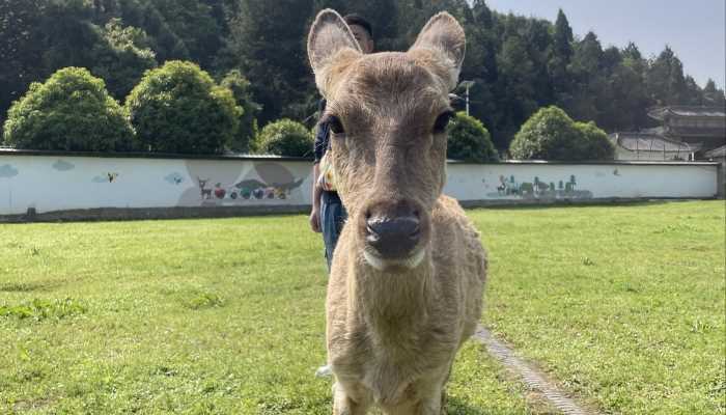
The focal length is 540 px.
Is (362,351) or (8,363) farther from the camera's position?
(8,363)

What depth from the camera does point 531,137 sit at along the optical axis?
143 feet

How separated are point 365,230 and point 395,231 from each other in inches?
6.3

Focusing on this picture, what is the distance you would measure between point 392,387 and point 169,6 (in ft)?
211

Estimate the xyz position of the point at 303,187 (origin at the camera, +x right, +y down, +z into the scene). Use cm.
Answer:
(-333, -113, 3039)

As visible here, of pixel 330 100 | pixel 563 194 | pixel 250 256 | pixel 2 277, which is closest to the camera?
pixel 330 100

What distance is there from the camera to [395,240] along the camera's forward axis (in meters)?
2.34

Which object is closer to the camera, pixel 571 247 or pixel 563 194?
pixel 571 247

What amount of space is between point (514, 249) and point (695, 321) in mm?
6840

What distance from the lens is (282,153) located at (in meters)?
31.2

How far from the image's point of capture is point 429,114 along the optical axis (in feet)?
9.19

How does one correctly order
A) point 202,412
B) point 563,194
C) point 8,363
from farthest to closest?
point 563,194 > point 8,363 > point 202,412

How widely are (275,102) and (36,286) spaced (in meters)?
44.4

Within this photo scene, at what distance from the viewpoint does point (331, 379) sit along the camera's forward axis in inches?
209

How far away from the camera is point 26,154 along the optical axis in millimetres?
23547

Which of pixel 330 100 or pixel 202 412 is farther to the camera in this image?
pixel 202 412

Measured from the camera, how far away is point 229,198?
28.2m

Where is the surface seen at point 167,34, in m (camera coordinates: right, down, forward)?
(-19.56, -17.28, 54.44)

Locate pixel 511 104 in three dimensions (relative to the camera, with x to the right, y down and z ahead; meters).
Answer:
(18.69, -12.96, 68.31)

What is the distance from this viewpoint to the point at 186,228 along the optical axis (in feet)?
61.2

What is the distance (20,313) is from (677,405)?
7631 millimetres

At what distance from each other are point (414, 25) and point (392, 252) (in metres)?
58.8

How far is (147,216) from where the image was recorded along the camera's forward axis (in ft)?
82.8
